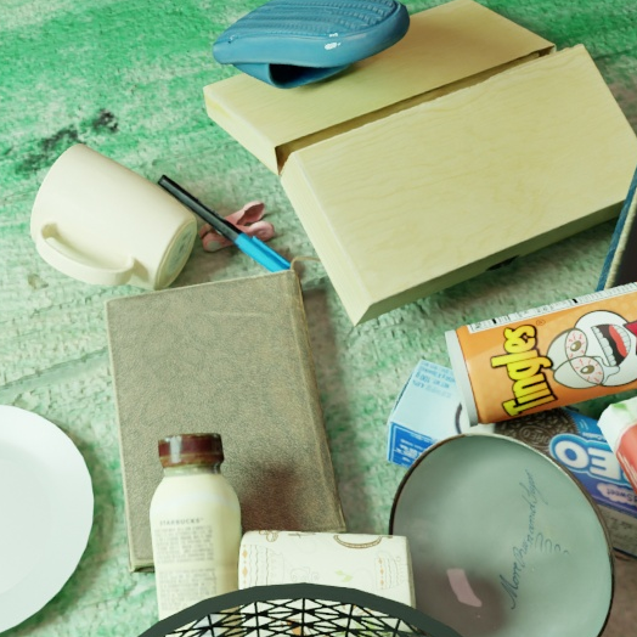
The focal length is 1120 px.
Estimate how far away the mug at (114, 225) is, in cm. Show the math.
Edge pixels: (38, 190), (183, 267)
Real span ≈ 12.1 cm
Span in pixels = √((183 − 38)² + (267 − 190)²) = 164 px
Distance = focal length × real span / span in pixels = 1120 × 12.1 / 164 = 82.6 cm
